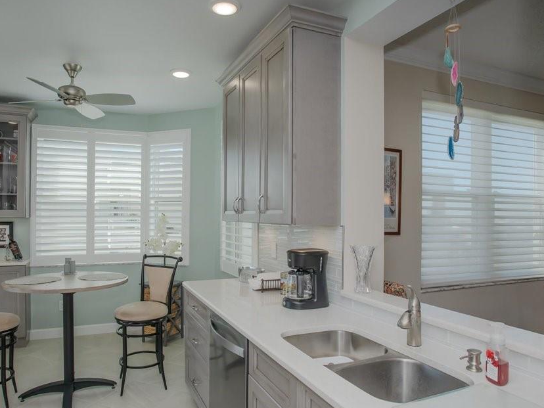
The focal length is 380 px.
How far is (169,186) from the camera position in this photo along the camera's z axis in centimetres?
451

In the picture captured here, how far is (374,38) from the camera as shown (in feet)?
7.29

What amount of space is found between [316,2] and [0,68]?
265 cm

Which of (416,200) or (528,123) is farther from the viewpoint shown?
(528,123)

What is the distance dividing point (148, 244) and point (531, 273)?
149 inches

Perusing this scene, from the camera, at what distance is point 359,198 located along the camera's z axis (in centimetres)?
222

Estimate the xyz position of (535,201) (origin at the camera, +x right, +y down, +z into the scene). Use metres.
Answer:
(2.45, -0.02, 3.72)

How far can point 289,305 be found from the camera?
216 centimetres

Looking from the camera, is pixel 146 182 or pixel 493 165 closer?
pixel 493 165

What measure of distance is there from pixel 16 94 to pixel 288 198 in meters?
3.43

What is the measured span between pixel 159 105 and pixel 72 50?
4.84ft

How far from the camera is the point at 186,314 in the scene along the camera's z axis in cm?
281

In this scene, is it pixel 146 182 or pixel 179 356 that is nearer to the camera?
pixel 179 356

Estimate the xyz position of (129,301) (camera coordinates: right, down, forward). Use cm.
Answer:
(-170, 117, 447)

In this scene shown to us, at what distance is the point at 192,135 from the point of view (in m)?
4.46

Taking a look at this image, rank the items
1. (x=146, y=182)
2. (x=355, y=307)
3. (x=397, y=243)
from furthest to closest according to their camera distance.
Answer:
(x=146, y=182), (x=397, y=243), (x=355, y=307)

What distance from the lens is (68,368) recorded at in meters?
2.84

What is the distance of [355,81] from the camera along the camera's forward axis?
87.5 inches

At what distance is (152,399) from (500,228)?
327 cm

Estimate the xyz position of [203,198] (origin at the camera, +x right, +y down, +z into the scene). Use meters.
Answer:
(-0.80, -0.06, 4.43)

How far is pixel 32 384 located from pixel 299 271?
2.54 meters

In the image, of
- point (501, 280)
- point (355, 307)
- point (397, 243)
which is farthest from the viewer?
point (501, 280)

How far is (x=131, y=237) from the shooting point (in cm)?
452
